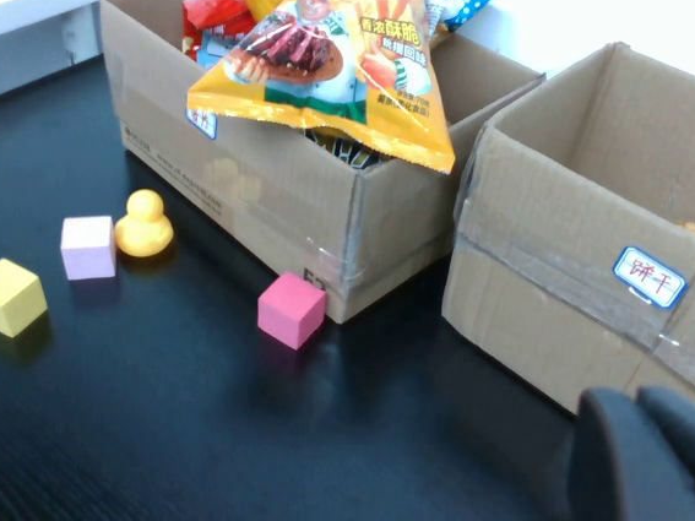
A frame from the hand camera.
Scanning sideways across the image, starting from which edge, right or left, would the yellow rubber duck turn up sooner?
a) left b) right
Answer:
a)
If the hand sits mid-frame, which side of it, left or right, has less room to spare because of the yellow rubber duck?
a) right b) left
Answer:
b)
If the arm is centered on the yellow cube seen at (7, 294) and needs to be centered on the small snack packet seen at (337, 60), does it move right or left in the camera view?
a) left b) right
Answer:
b)
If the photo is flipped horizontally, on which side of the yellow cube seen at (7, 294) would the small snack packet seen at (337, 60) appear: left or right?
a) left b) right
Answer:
a)
